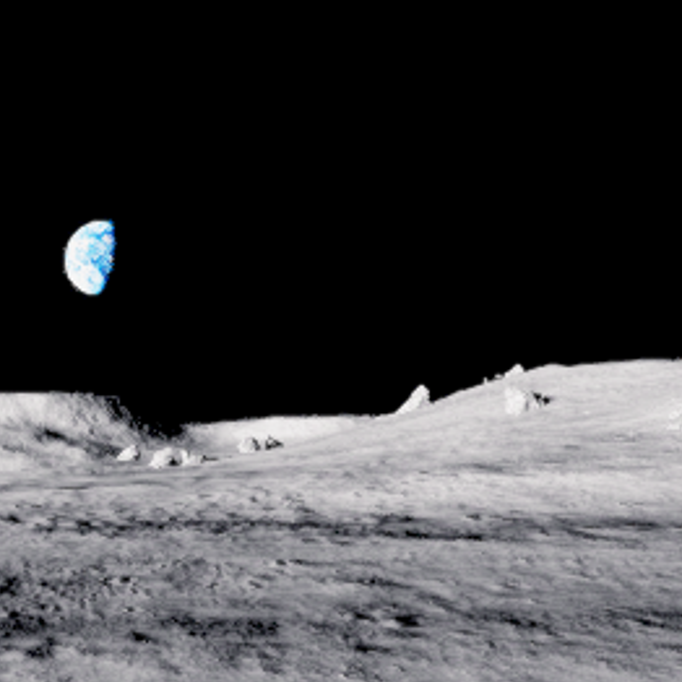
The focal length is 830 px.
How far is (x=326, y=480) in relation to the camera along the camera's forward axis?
48064 millimetres

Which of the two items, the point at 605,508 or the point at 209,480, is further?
the point at 209,480

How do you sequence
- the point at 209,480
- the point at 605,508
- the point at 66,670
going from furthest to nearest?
the point at 209,480 > the point at 605,508 > the point at 66,670

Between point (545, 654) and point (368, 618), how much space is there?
3.50 metres

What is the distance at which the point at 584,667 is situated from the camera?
32.5ft

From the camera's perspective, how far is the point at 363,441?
3114 inches

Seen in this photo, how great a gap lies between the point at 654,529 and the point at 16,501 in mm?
39940

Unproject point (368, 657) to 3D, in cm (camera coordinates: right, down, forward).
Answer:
(38, 429, 1066)

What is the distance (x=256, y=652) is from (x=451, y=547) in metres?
11.7

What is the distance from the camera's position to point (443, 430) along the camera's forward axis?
7207 cm

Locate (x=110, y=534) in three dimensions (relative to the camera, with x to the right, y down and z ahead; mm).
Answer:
(-8350, 7057, 28913)

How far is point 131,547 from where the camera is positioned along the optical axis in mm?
24576

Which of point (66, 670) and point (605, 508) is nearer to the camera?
point (66, 670)

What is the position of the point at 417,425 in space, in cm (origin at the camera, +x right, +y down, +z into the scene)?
(715, 856, 7955)

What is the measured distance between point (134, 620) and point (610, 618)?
788cm

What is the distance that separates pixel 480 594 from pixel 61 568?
11.3 meters

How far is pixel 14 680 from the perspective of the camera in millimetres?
9921

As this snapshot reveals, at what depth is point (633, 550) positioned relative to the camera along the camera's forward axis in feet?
66.5

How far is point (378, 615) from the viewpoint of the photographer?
13392 millimetres

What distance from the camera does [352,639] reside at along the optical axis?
11.7m

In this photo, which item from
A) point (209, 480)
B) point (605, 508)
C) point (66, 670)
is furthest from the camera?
point (209, 480)

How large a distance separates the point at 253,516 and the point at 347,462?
27629 millimetres
